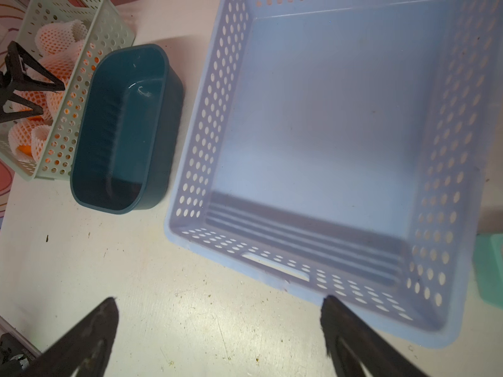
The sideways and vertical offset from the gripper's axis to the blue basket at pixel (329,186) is 12.9cm right and 2.5cm down.
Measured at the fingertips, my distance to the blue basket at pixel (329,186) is 21.4cm.
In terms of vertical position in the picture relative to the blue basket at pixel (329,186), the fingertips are further down.
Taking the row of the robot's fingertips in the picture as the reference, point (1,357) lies below it.
